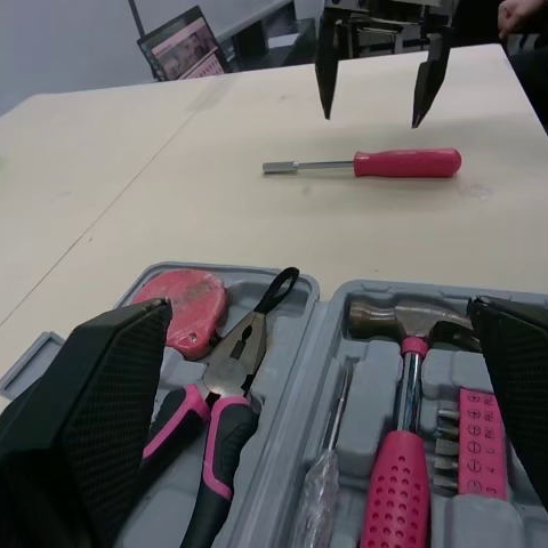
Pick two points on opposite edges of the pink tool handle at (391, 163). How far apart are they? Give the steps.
True span ≈ 8.2 cm
Endpoints: (354, 163), (460, 163)
Apparent span = 460 - 354 = 106 px
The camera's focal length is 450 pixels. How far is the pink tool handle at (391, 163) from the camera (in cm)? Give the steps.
Distance = focal length × true span / apparent span = 450 × 8.2 / 106 = 34.8 cm
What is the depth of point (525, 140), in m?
0.364
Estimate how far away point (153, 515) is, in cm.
17.7
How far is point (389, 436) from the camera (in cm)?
18.1
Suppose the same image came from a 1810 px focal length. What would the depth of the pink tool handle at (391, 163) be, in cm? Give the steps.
Distance = focal length × true span / apparent span = 1810 × 8.2 / 106 = 140.0 cm
